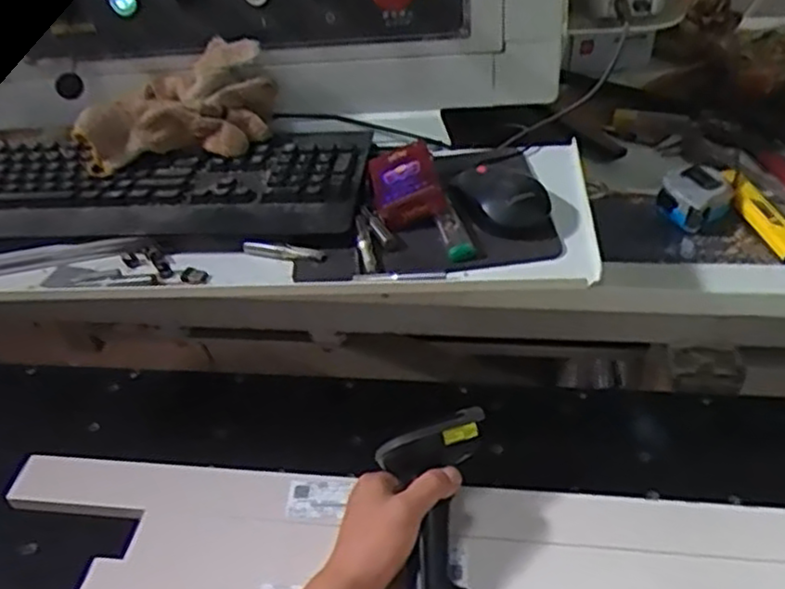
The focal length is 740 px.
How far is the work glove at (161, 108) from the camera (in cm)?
78.8
